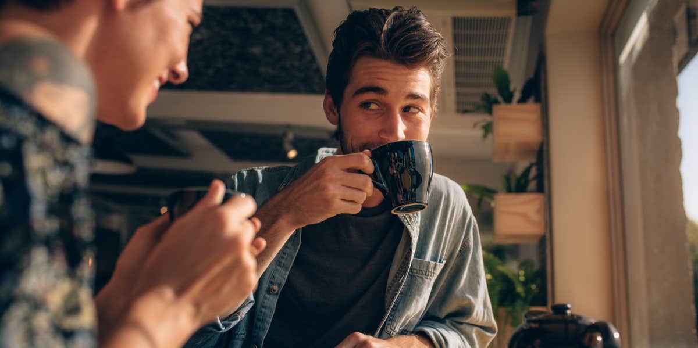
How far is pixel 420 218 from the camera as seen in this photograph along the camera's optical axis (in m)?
1.50

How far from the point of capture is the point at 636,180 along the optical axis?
266 cm

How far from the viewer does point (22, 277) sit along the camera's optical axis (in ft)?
1.47

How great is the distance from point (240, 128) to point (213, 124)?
12.9 inches

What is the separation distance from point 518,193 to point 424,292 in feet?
7.16

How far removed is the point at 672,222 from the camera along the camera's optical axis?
2090 millimetres

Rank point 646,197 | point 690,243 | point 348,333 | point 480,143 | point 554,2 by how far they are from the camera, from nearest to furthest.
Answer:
point 348,333, point 690,243, point 646,197, point 554,2, point 480,143

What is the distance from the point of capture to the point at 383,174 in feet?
3.84

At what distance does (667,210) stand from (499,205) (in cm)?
113

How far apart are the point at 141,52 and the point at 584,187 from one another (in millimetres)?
2814

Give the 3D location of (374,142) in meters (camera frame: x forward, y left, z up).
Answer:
(1.38, -0.06, 0.07)

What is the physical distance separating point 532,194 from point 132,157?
7.75 m

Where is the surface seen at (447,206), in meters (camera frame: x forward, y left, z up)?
(1.54, -0.25, -0.08)

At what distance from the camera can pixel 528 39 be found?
459 cm

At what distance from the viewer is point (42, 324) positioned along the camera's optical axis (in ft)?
1.51

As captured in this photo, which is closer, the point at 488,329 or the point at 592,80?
the point at 488,329

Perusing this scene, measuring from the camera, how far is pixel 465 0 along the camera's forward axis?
3.97 meters

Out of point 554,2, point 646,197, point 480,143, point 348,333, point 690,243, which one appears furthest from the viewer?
point 480,143

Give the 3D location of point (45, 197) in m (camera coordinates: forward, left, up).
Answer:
(0.48, 0.24, -0.02)

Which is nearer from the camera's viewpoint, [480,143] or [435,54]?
[435,54]

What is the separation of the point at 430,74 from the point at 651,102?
53.4 inches

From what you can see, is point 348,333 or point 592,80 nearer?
point 348,333

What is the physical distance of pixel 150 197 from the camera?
40.9 ft
